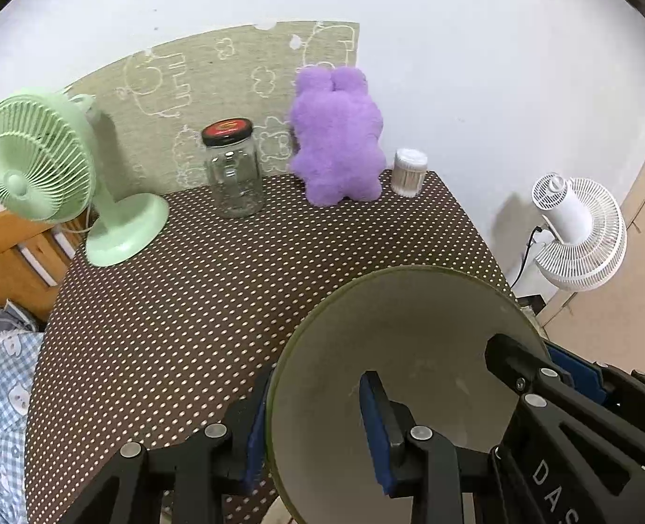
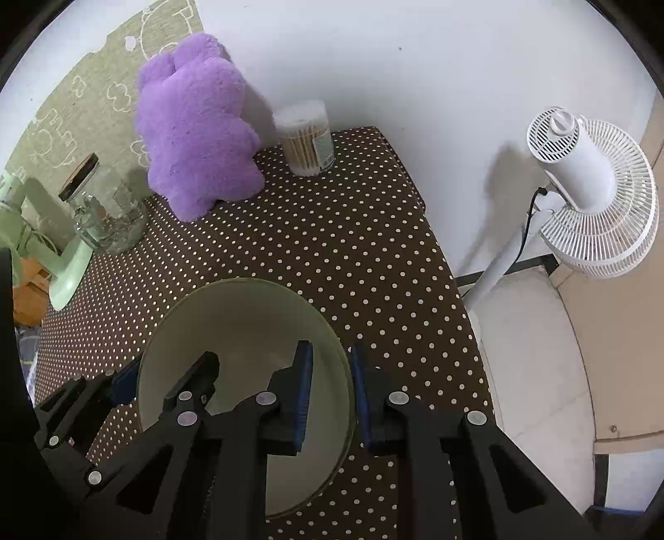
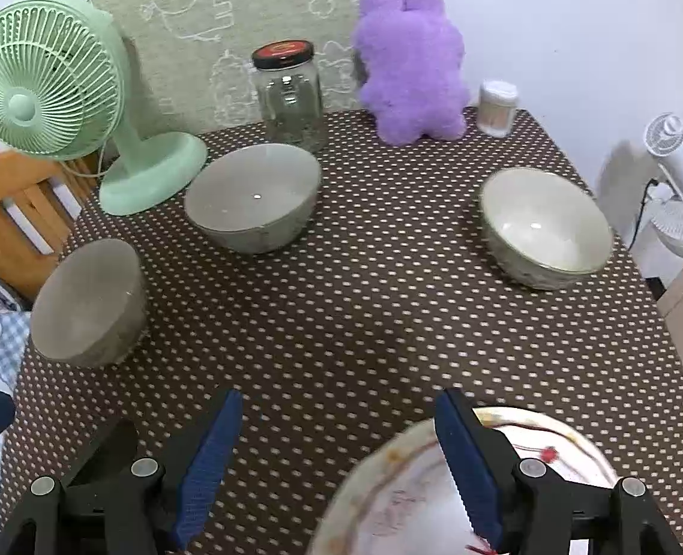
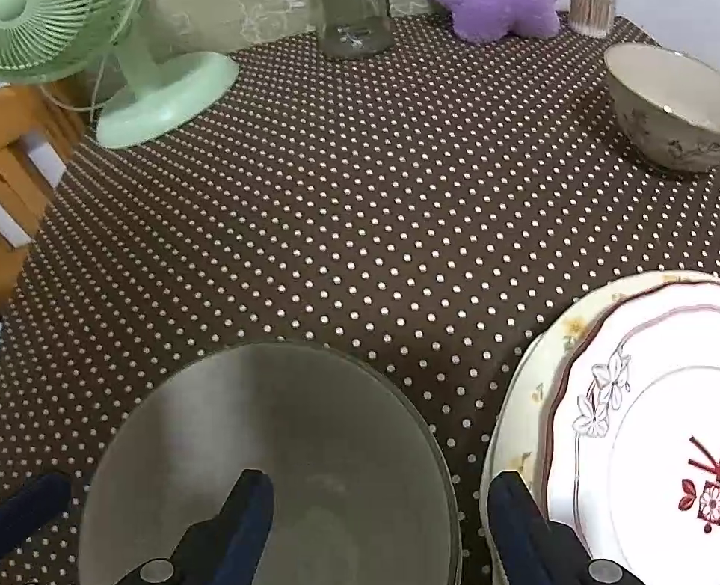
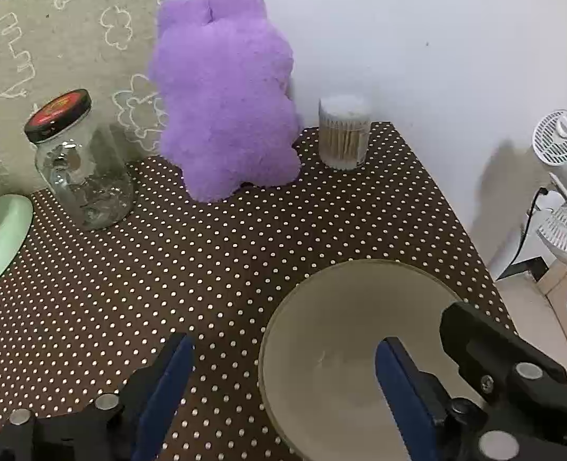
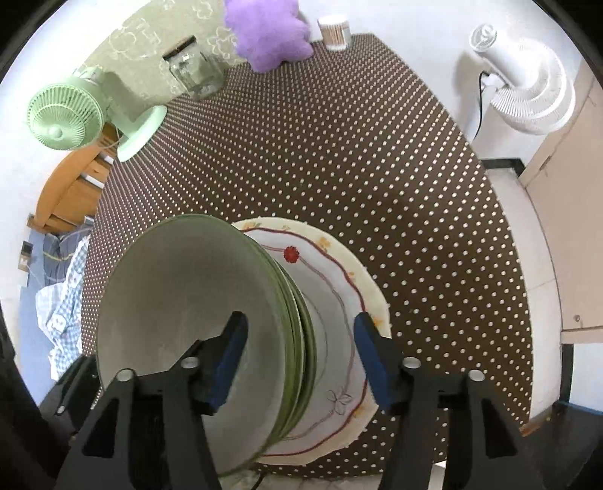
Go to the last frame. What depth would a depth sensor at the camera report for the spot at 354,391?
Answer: I'd say 13 cm.
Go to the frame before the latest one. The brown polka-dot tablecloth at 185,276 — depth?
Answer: Approximately 27 cm.
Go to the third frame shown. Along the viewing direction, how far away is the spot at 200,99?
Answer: About 48 cm from the camera.
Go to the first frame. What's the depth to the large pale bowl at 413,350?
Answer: Approximately 12 cm.
